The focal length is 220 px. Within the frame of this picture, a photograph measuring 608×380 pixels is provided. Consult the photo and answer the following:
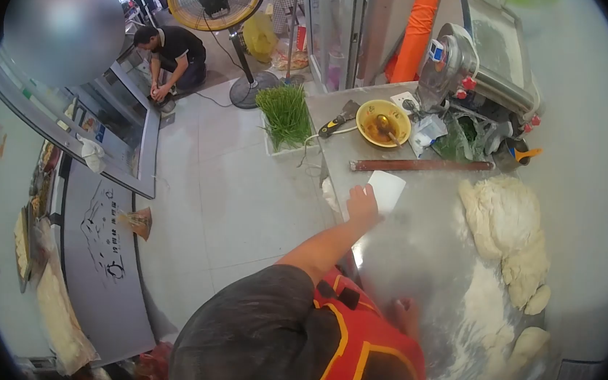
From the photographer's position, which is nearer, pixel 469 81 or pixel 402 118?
pixel 469 81

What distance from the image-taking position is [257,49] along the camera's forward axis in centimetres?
175.8

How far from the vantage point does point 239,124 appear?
168.2cm

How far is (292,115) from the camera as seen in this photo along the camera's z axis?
1.516 m

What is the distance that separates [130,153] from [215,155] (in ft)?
2.628

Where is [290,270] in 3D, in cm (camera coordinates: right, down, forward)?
(-1.8, 10.1, 27.0)

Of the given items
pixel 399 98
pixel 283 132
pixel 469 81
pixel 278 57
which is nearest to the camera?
pixel 469 81

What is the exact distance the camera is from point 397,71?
3.000 feet

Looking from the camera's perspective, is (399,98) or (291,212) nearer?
(399,98)

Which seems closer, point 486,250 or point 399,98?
point 486,250

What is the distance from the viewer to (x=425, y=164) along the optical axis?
611 millimetres

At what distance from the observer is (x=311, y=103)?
0.751 meters

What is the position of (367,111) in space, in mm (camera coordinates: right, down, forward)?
(207, -255, 675)

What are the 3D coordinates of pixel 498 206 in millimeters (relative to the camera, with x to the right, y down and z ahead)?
(583, 51, 479)

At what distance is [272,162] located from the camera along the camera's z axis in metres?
1.508

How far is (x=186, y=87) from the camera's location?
1732 millimetres

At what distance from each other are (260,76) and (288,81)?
1.308 ft

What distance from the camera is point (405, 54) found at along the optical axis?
0.816 metres

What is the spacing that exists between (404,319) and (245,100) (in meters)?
1.800

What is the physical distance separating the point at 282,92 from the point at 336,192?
1024mm

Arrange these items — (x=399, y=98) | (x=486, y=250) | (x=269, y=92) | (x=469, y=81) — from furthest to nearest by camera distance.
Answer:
(x=269, y=92), (x=399, y=98), (x=486, y=250), (x=469, y=81)

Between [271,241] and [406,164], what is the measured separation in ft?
3.364

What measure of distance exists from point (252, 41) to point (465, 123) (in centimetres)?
183.5
